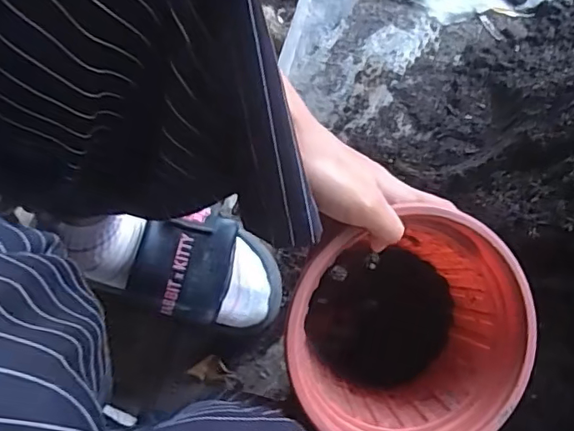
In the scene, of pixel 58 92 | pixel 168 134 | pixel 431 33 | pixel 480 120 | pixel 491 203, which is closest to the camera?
pixel 58 92

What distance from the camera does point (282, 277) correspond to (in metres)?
0.56

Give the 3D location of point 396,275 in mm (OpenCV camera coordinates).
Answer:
(105, 57, 500)

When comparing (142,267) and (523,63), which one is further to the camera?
(523,63)

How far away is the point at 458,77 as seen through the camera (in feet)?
1.84

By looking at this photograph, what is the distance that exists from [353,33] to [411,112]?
0.384 ft

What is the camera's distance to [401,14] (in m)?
0.60

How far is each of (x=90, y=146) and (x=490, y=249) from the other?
25.2 centimetres

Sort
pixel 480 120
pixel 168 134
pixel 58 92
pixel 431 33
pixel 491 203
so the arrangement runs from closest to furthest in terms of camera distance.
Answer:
pixel 58 92 → pixel 168 134 → pixel 491 203 → pixel 480 120 → pixel 431 33

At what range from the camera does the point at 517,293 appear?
1.164ft

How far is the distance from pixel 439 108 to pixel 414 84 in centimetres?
4.1

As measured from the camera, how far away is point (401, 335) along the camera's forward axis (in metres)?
0.49

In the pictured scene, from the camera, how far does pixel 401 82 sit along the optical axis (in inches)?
22.49

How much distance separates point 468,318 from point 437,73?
27.5 centimetres

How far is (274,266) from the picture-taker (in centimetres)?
54.7

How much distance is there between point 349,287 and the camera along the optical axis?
50.9 cm

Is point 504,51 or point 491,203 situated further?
point 504,51

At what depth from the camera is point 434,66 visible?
575 millimetres

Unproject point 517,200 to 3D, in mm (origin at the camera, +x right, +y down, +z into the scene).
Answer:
(196, -13, 436)

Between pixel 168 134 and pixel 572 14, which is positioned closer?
pixel 168 134

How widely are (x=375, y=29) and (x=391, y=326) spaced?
326 mm

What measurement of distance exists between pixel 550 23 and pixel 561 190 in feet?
0.82

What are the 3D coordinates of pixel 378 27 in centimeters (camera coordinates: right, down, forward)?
(10.3, -20.8, 60.1)
